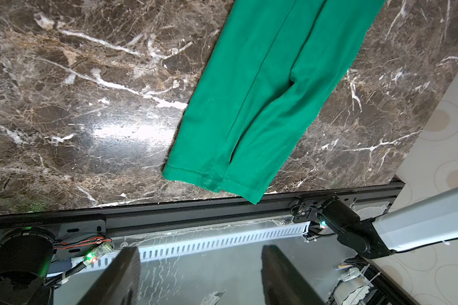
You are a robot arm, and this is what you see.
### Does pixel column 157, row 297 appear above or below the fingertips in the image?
below

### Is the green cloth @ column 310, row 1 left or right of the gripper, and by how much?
right: 15.9 centimetres

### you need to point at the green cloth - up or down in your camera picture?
up

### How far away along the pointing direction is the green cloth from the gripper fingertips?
28.6 centimetres

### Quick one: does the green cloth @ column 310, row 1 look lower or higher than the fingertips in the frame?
higher

